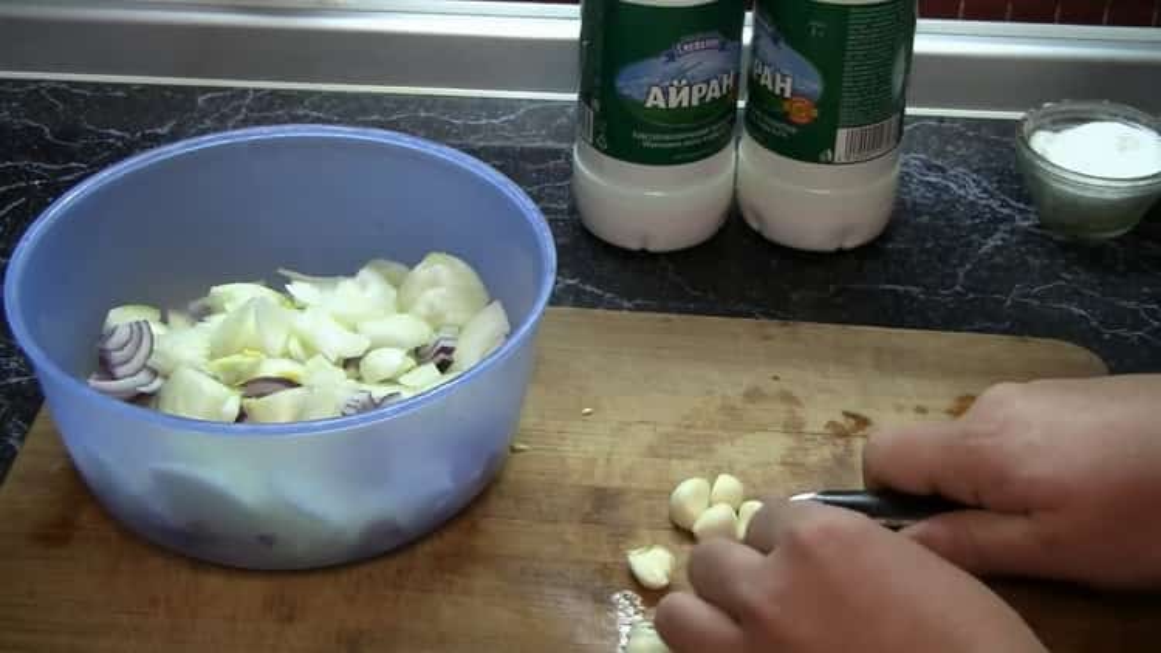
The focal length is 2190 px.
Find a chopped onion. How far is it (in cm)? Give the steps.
Pixel: (452, 285)
Edges: (400, 285), (486, 294)
Apparent size = √((486 − 400)² + (294 − 285)²) = 86 px
Actual size ≈ 4.2 cm
Distance from the camera = focal length × actual size / apparent size = 2190 × 4.2 / 86 = 107.0 cm
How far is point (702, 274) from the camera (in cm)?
113.2
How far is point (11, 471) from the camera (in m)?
0.991
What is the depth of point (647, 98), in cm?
106.5
